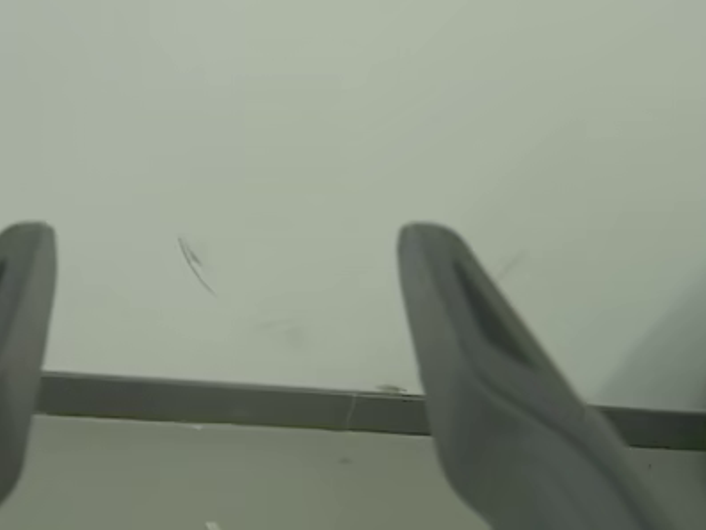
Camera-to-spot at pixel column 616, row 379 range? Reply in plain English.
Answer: Along the camera's viewing axis, the spot at pixel column 616, row 379 is 31.7 inches out.
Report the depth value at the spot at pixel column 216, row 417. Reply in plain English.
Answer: The depth at the spot at pixel column 216, row 417 is 29.7 inches.
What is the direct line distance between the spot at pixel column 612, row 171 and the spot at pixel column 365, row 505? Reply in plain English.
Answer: A straight line from the spot at pixel column 612, row 171 to the spot at pixel column 365, row 505 would be 12.6 inches long.
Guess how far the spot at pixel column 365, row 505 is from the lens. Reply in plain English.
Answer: The depth of the spot at pixel column 365, row 505 is 28.5 inches.
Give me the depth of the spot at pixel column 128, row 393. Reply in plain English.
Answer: The z-distance from the camera to the spot at pixel column 128, row 393 is 28.9 inches.
